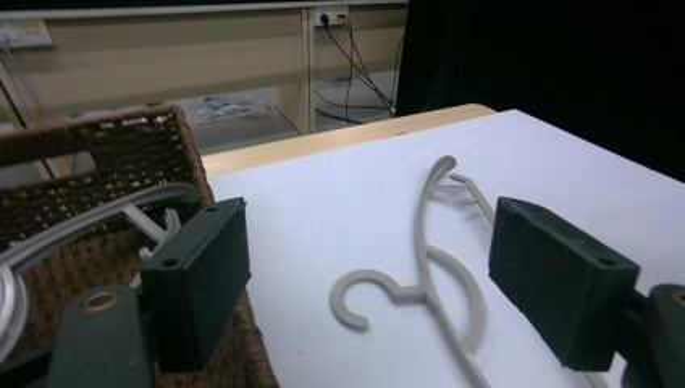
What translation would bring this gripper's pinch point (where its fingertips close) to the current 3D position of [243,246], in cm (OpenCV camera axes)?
(-3.7, 0.7, -1.8)

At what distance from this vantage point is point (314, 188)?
461 millimetres

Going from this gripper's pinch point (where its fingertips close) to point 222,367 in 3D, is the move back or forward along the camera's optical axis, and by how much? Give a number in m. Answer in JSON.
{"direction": "forward", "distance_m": 0.141}

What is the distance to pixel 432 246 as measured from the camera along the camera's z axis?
37.1 centimetres

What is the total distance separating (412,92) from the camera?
1.659 metres

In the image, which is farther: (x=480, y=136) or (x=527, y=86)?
(x=527, y=86)

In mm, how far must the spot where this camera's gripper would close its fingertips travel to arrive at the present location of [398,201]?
339

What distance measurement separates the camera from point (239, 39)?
1628 millimetres

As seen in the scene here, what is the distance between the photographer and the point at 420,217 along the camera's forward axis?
40.9 cm

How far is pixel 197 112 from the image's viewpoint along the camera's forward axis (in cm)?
220.4

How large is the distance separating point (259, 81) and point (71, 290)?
5.337 ft

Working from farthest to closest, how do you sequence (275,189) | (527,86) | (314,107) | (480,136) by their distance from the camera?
(314,107) > (527,86) > (480,136) > (275,189)

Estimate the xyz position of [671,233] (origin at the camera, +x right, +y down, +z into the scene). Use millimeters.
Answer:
(387, 46, 410)

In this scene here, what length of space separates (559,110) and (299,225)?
3.551 feet

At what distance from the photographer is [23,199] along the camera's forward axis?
32.8 centimetres

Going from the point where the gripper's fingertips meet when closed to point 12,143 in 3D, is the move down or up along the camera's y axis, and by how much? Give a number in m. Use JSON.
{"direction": "up", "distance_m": 0.052}

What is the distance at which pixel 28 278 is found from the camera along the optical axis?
1.040ft

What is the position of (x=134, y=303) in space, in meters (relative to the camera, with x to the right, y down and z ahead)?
(-0.037, 0.019, 0.062)

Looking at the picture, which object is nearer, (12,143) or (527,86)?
(12,143)

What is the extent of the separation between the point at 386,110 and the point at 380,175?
1.699 metres

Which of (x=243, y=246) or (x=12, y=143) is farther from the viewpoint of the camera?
(x=12, y=143)

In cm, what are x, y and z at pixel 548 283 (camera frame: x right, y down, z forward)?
(4.7, 2.0, 7.9)

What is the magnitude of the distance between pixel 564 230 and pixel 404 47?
1.595 meters

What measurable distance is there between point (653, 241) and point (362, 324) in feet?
1.180

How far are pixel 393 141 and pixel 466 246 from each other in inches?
9.79

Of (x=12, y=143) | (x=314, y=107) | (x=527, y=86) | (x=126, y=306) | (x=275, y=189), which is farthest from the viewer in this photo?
(x=314, y=107)

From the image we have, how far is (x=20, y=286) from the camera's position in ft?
0.841
